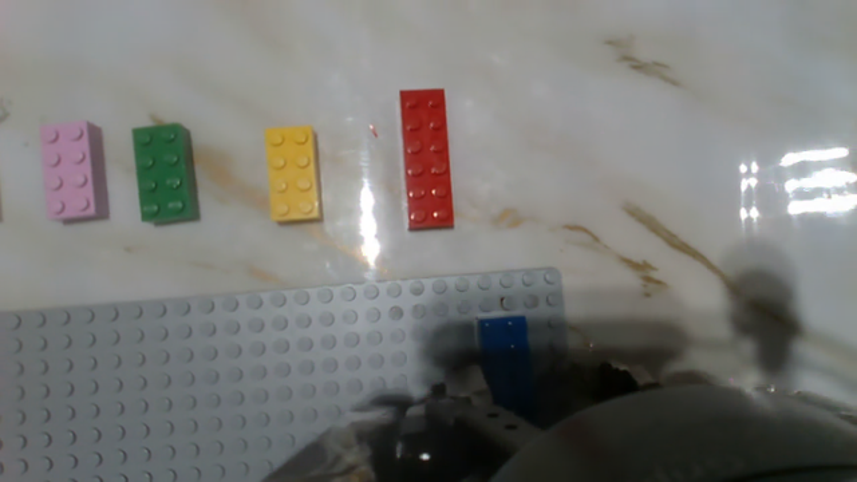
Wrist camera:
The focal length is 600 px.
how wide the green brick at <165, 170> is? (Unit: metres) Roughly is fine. 0.02 metres
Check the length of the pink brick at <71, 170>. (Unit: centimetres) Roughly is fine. 3 centimetres
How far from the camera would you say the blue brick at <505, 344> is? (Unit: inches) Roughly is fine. 8 inches
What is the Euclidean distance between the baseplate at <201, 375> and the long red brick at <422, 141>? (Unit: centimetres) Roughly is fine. 11 centimetres
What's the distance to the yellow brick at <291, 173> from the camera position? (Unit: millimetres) 208 millimetres
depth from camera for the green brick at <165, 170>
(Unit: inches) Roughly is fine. 8 inches
